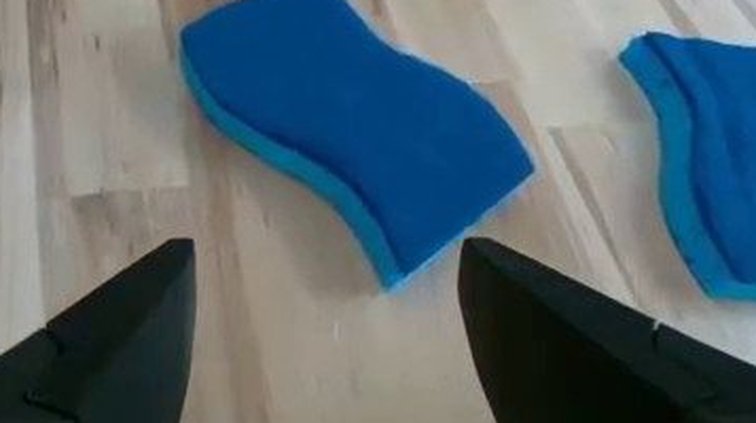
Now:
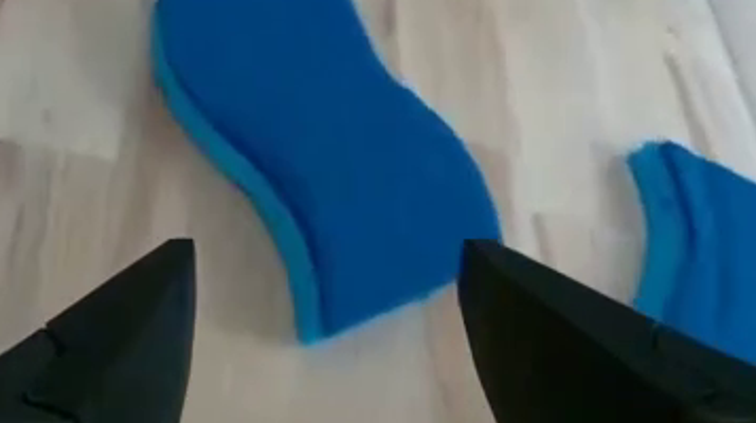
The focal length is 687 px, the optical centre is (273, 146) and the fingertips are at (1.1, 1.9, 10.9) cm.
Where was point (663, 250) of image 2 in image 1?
[673, 125]
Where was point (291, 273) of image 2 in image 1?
[360, 235]
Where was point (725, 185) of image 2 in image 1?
[712, 54]
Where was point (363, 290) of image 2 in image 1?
[425, 231]
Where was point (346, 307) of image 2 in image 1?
[414, 249]
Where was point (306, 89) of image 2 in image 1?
[326, 81]
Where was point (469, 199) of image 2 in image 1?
[491, 134]
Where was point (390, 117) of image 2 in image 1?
[403, 84]
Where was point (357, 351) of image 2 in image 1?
[432, 281]
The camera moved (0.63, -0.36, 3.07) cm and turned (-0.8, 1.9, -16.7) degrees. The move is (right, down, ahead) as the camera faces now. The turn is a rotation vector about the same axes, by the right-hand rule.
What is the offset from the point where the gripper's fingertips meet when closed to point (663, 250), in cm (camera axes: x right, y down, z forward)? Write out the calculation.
Match in image 1: (673, 125)
Lens distortion: small
Without the rotation = (673, 125) rotated by (0.8, -1.9, 16.7) degrees = (634, 226)
Shift in x = 634 - 663 = -29 px
Pixels from centre = 634 - 273 = 361 px
Depth = (focal length · move right - pixels from centre · move ahead) / shift = (687 · 0.63 - 361 · 3.07) / (-29) = (432.81 - 1108.27) / (-29) = -675.46 / (-29) = 23.3 cm
Right of the camera ≈ 13.4 cm
Down from the camera ≈ 3.6 cm
From the fingertips = (right, down, depth) - fingertips = (13.4, 3.6, 23.3) - (1.1, 1.9, 10.9) = (12.3, 1.7, 12.4) cm
Between the fingers? no
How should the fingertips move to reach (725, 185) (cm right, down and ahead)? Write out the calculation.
Match in image 1: (712, 54)
Lens distortion: small
Without the rotation = (712, 54) rotated by (0.8, -1.9, 16.7) degrees = (690, 171)
Shift in x = 690 - 725 = -35 px
Pixels from centre = 690 - 273 = 417 px
Depth = (focal length · move right - pixels from centre · move ahead) / shift = (687 · 0.63 - 417 · 3.07) / (-35) = (432.81 - 1280.19) / (-35) = -847.38 / (-35) = 24.2 cm
Right of the camera ≈ 16.1 cm
Down from the camera ≈ 1.4 cm
From the fingertips = (right, down, depth) - fingertips = (16.1, 1.4, 24.2) - (1.1, 1.9, 10.9) = (15.0, -0.5, 13.3) cm
Between the fingers? no
